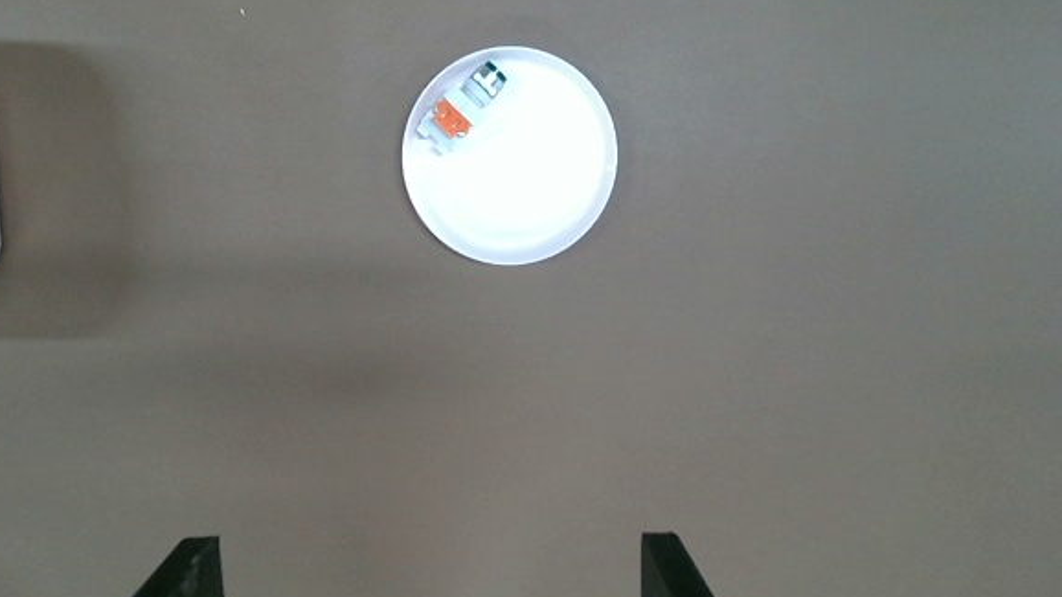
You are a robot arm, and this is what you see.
Does the white plate at pixel x=539, y=197 stretch wider than 30 centimeters?
=> nope
Find the distance between the white plate at pixel x=539, y=197 and the camera. (in centimeters)
=> about 62.2 centimeters
